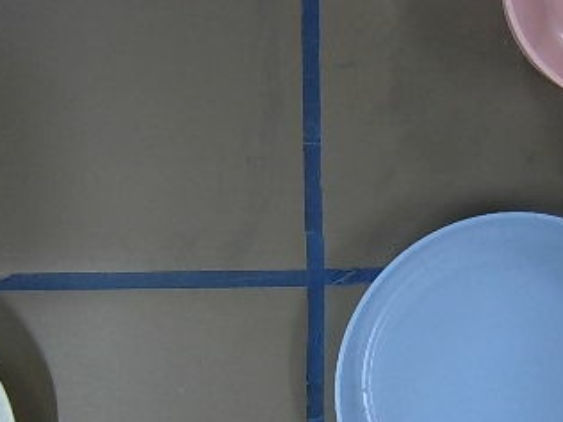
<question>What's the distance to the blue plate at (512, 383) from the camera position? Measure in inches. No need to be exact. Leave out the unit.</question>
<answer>19</answer>
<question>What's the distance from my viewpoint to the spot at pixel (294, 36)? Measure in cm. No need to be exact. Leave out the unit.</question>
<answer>48</answer>
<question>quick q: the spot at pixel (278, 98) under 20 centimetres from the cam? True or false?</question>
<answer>False</answer>
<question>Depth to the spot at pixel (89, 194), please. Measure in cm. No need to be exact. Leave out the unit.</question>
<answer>48</answer>
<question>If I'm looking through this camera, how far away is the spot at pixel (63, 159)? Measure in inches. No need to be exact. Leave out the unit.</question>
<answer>19</answer>
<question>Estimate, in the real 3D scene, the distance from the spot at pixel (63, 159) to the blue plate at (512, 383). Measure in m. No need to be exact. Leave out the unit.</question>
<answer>0.29</answer>
